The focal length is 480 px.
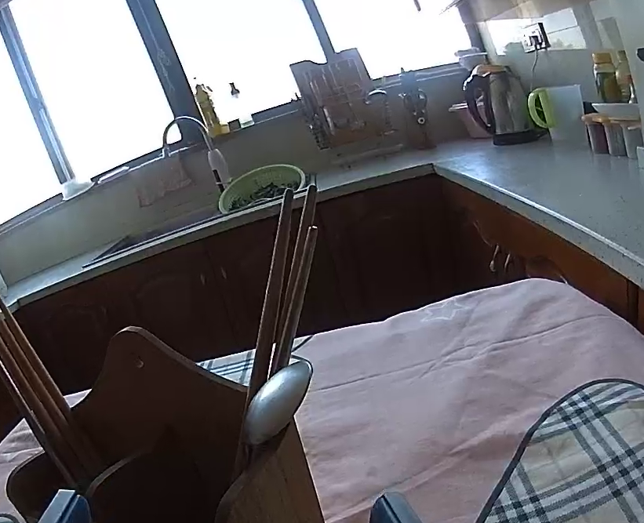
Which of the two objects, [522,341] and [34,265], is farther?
[34,265]

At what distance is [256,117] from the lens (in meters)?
1.881

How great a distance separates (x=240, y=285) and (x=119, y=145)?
1.096 metres

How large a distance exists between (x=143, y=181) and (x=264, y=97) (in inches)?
24.52

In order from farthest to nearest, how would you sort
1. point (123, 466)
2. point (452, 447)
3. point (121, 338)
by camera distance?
point (452, 447) → point (121, 338) → point (123, 466)

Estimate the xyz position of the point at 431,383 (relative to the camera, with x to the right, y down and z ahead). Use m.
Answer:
(0.104, 0.107, 0.430)

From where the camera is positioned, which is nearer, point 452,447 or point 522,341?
point 452,447

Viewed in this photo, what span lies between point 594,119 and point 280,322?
3.531 feet

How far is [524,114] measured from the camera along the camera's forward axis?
1350 mm

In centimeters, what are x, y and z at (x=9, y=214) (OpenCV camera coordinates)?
(-156.5, -31.9, 211.2)

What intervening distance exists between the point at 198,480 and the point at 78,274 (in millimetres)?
1415

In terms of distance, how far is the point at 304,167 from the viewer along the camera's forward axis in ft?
6.099

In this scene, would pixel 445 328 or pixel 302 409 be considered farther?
pixel 445 328

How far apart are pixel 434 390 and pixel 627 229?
35.3 cm

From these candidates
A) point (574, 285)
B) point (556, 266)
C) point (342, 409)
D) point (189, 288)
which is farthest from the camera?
point (189, 288)

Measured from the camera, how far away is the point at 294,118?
1856 mm

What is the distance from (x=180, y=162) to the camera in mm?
1886

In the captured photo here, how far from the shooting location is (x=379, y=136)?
1.721m

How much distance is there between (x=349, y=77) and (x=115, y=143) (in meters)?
1.103

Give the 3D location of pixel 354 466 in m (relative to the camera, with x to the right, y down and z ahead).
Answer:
(0.029, 0.154, 0.346)

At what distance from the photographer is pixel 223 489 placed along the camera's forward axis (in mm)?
213

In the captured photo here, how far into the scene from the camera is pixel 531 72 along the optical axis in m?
1.587

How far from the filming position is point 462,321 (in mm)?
528
